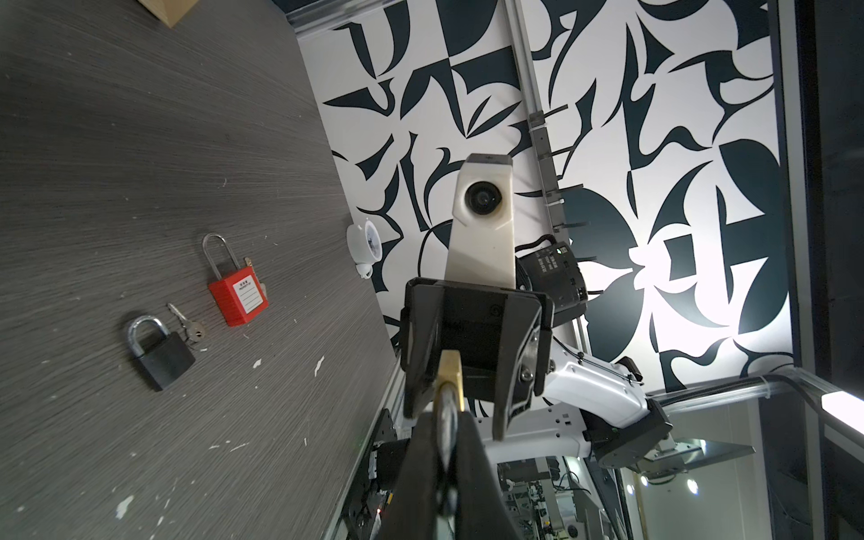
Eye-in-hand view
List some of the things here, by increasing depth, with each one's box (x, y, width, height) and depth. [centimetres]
1. black padlock: [127, 315, 68, 76], 23.0 cm
2. silver key: [167, 303, 39, 39], 26.5 cm
3. red padlock: [202, 233, 67, 94], 29.6 cm

